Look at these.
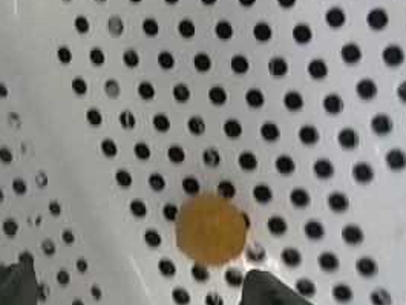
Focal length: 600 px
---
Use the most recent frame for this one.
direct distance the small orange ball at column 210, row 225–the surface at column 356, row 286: 2 in
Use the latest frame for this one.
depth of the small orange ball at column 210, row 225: 7 in
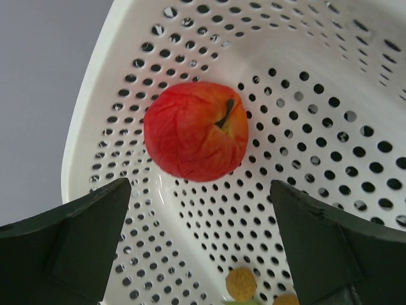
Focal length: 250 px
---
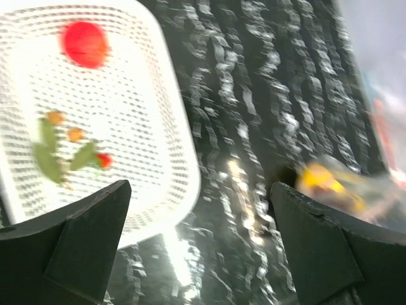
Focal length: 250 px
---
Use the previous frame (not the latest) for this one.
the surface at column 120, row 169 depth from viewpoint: 8 in
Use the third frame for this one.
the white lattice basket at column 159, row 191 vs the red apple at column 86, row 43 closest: the red apple
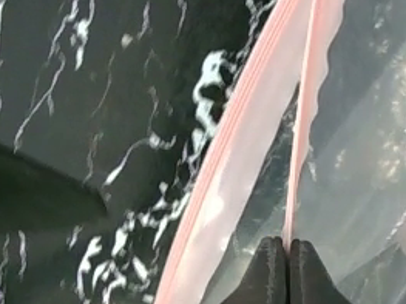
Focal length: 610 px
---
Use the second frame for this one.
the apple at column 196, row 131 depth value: 5 in
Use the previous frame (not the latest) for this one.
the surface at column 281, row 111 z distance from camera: 22 in
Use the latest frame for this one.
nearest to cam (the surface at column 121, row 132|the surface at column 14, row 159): the surface at column 14, row 159
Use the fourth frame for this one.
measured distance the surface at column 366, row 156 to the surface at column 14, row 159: 6 in
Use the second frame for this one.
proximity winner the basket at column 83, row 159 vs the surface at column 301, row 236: the surface at column 301, row 236
